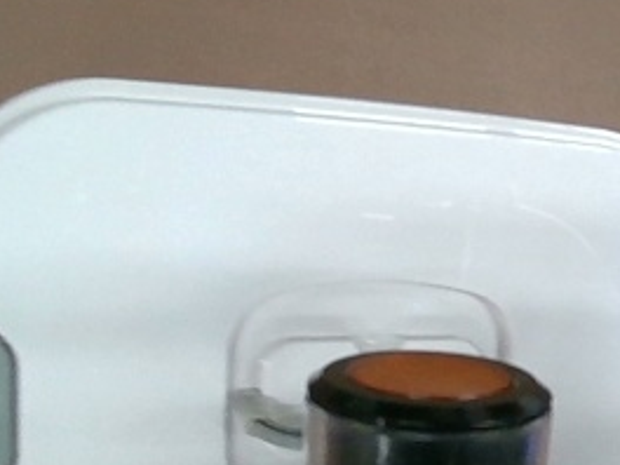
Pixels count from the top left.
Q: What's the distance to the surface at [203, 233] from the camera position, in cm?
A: 35.4
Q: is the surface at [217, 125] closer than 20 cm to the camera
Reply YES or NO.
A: NO
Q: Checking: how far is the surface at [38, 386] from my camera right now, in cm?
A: 34.3
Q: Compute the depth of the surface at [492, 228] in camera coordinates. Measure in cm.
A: 38.6
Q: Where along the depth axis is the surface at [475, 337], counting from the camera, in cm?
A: 38.9
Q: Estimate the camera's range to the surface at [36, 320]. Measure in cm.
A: 34.1
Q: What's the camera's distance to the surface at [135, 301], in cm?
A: 35.0
